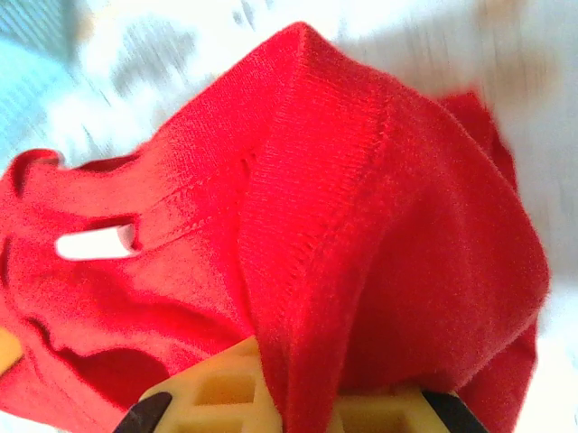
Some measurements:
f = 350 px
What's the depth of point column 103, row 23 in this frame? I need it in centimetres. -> approx. 35 cm
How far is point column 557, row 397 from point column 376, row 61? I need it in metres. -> approx. 0.17 m
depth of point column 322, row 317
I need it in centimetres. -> approx. 5 cm
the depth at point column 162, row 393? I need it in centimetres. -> approx. 6 cm
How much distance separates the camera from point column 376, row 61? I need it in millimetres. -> approx. 191 mm
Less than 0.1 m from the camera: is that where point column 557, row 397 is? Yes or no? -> no
